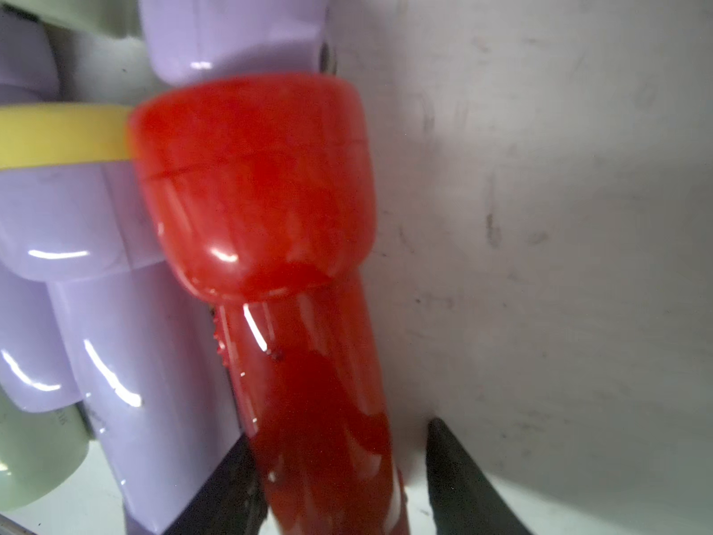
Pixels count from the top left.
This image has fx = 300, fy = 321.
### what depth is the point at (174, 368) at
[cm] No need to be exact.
8 centimeters.

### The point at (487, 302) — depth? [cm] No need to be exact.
8 centimeters.

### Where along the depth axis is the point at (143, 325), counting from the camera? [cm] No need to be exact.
7 centimeters.

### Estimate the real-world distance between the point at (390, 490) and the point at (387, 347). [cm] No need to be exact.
3 centimeters.

